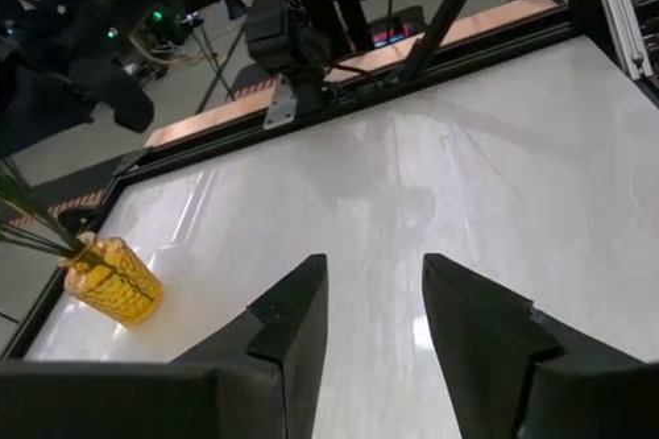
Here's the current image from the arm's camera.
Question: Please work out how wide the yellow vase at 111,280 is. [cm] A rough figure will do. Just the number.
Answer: 10

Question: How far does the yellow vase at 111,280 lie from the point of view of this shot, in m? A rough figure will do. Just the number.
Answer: 0.44

